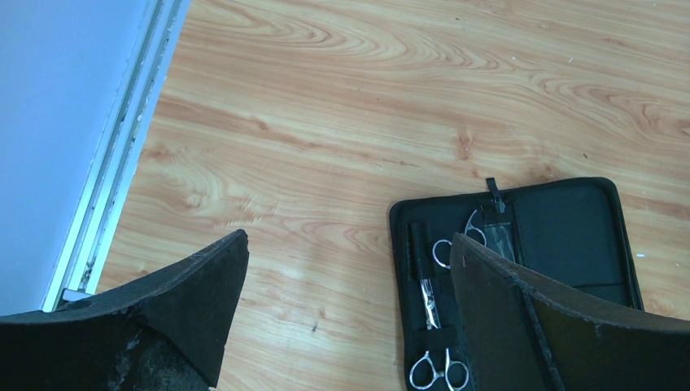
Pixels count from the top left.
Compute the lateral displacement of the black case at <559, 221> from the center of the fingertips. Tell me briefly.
Should be 19.9 cm right.

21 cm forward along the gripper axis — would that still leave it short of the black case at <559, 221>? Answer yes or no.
No.

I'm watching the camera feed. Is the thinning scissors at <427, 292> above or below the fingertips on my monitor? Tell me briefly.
The thinning scissors at <427, 292> appears below the fingertips in the picture.

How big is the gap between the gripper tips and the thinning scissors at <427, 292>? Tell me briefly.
The fingertips are 20.5 cm from the thinning scissors at <427, 292>.

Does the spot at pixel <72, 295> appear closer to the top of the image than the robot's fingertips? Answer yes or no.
No.

